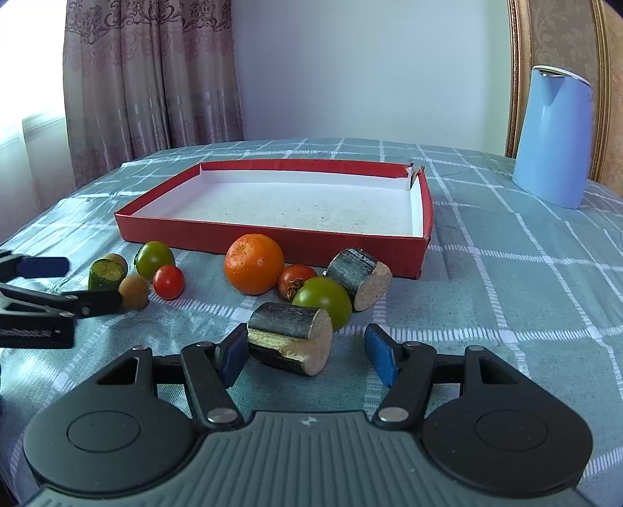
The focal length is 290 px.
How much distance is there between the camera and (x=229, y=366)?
97 mm

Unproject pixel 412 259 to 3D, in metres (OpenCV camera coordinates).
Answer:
(0.075, 0.000, 0.201)

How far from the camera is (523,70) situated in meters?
0.58

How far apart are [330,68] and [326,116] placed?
8.35 inches

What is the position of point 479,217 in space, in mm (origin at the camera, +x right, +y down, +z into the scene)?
(196, -49, 293)

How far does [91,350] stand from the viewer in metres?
0.15

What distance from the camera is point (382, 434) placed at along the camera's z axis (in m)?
0.05

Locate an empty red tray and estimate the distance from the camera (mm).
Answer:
(285, 201), 337 mm

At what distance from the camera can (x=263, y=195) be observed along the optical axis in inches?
13.99

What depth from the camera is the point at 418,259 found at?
200 millimetres

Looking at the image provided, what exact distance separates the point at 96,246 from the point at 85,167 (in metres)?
0.73

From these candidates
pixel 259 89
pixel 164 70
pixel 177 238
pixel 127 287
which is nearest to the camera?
pixel 127 287

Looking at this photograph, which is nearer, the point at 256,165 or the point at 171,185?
the point at 171,185

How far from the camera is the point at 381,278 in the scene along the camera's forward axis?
0.579ft

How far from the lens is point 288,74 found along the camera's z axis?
1095mm

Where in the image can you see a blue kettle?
(553, 137)

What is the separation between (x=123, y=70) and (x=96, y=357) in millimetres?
1054

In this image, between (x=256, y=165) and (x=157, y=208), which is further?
(x=256, y=165)

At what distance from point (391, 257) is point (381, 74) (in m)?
1.04
